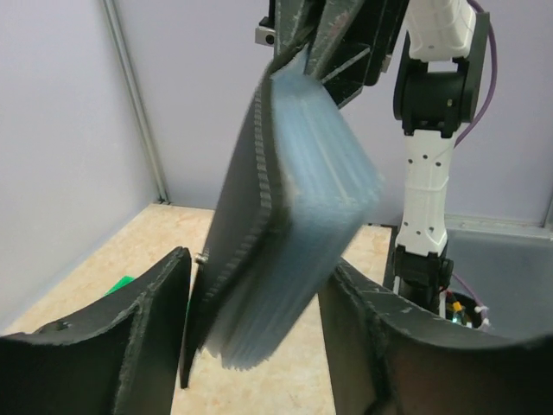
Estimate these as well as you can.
Where along the depth axis is the spot at pixel (480, 101), counting from the camera, in centimeters?
Answer: 75.0 centimetres
So how far away from us is the spot at pixel (18, 129) in this picture, in centimeters?
Answer: 73.1 centimetres
Which is farther away in this picture, the spot at pixel (188, 160) or the spot at pixel (533, 256)?
Answer: the spot at pixel (188, 160)
Okay, how far behind the spot at pixel (397, 376) does the spot at pixel (20, 274) sit, in centimeters?
Answer: 69.5 centimetres
